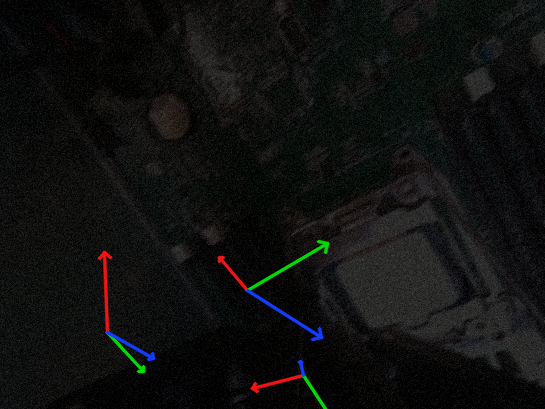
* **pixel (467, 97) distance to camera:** 113 millimetres
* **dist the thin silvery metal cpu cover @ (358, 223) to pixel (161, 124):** 97 millimetres
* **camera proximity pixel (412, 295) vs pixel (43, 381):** Pixel (43, 381)
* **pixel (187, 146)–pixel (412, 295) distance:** 121 millimetres
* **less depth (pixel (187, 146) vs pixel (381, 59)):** Pixel (381, 59)
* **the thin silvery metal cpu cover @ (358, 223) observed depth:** 142 millimetres
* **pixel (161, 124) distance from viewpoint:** 149 millimetres
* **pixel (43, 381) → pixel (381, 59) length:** 158 millimetres
